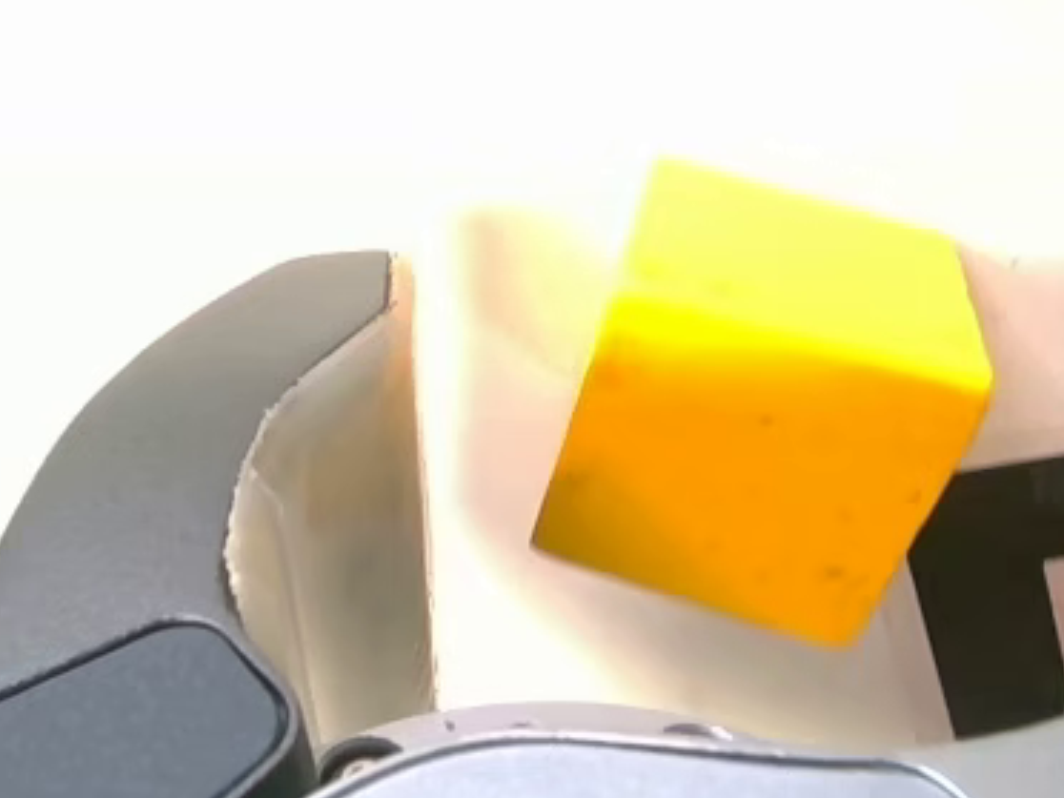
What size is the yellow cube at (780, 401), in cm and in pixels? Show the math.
True size ≈ 5.3 cm
Edges: (713, 605), (845, 209)
Size in pixels = sqrt((845 - 713)^2 + (605 - 209)^2) = 417 px
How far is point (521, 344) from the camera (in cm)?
17.2
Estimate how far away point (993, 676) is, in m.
0.18
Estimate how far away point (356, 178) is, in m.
0.17
